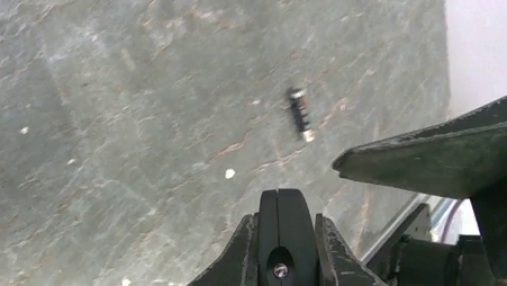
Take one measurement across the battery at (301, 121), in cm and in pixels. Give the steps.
True span ≈ 4.4 cm
Edge pixels: (295, 88), (306, 141)
Span in the image = √((306 - 295)² + (141 - 88)²) = 54 px
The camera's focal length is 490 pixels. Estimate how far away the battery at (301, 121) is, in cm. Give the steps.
Distance = focal length · true span / span in the image = 490 · 4.4 / 54 = 39.9 cm
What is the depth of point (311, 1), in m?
0.391
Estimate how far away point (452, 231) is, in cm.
69.4
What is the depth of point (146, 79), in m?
0.264
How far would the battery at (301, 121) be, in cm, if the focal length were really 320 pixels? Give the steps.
Distance = focal length · true span / span in the image = 320 · 4.4 / 54 = 26.1 cm
